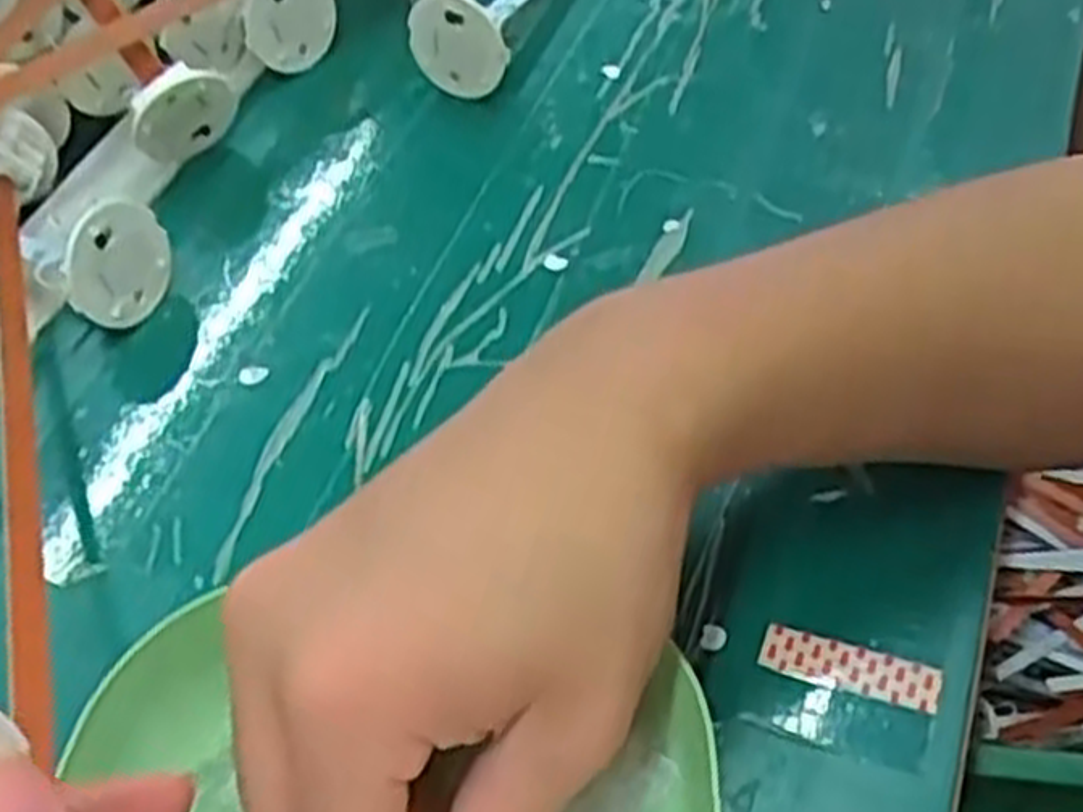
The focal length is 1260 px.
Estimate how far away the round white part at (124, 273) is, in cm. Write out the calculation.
Endpoints: (117, 199), (117, 331)
Physical size ≈ 4.1 cm
Size in the image = 331 − 199 = 132 px
Distance = focal length × physical size / size in the image = 1260 × 4.1 / 132 = 39.1 cm
